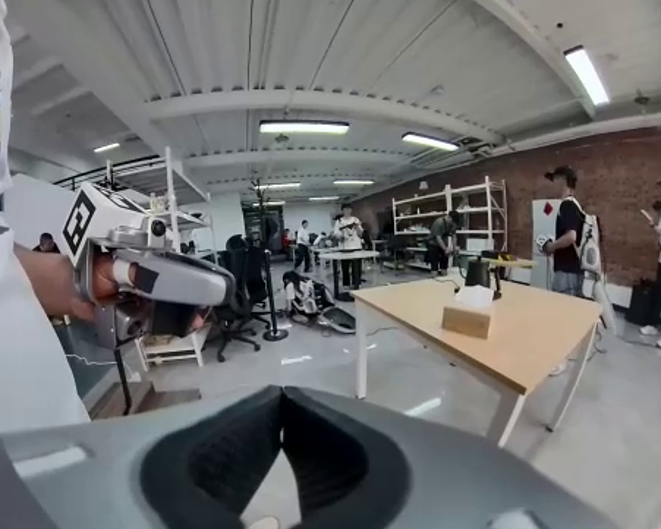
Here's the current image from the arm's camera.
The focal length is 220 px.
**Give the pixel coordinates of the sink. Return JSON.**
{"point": null}

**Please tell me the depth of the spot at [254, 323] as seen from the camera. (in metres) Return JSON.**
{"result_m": 2.64}

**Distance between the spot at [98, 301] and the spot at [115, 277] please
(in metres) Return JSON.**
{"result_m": 0.04}

